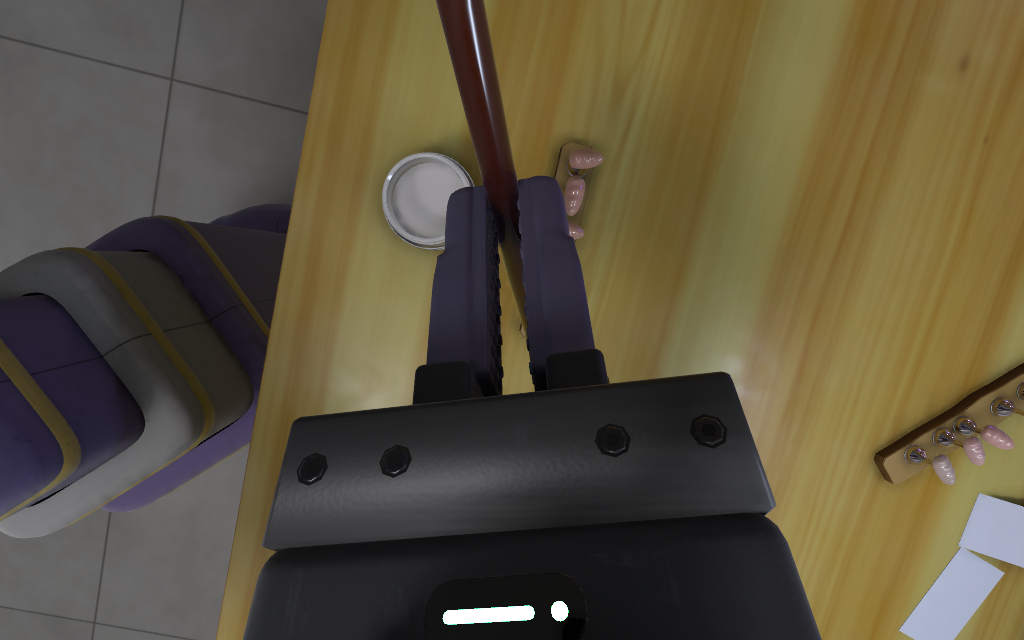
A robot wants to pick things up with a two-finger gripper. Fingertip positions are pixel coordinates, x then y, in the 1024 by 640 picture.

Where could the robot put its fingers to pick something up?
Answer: [[898, 410], [924, 497]]

